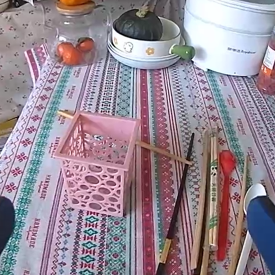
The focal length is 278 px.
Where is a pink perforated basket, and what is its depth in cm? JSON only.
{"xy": [99, 164], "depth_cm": 26.3}
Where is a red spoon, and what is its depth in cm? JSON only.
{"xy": [224, 197], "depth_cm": 35.2}
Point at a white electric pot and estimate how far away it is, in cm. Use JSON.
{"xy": [232, 34], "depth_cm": 51.1}
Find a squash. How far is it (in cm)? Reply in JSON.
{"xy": [137, 25], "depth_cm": 54.6}
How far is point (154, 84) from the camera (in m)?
0.551
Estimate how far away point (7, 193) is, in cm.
33.9
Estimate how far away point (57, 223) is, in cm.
31.4
